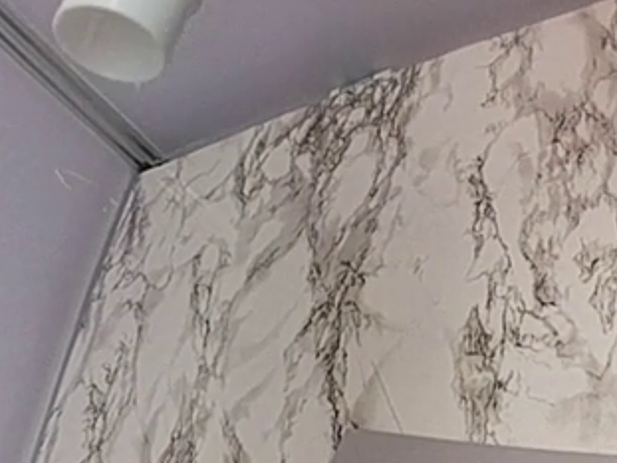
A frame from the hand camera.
What's the spatial distance between the spot at [496, 328] and the spot at [201, 132]?
1) 905mm 2) 572mm 3) 361mm
Answer: 2
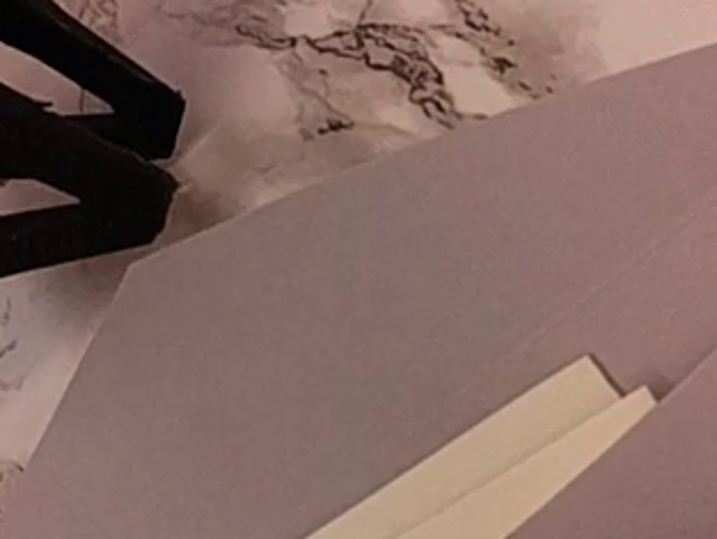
What's the spatial distance between the spot at [230, 319] and the spot at [367, 241]?
1) 10mm 2) 53mm 3) 31mm 4) 18mm
Answer: 3
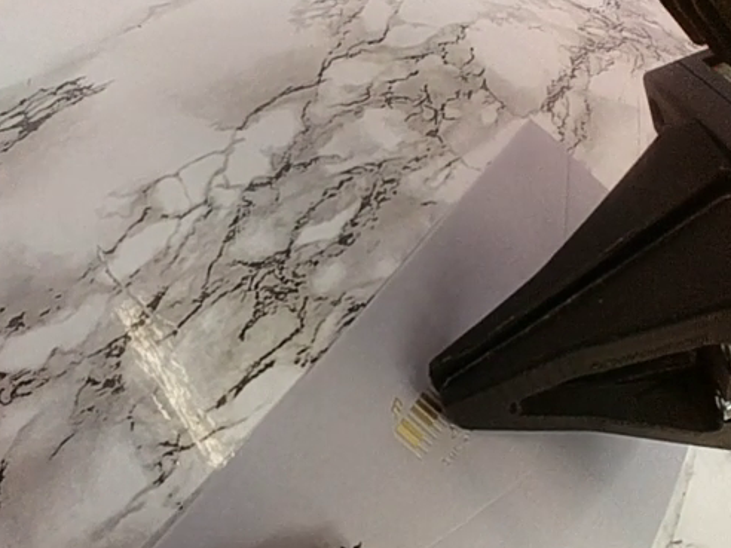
What's the spatial distance between the spot at [715, 386] and the spot at [675, 58]?
1) 290mm 2) 200mm
Answer: 1
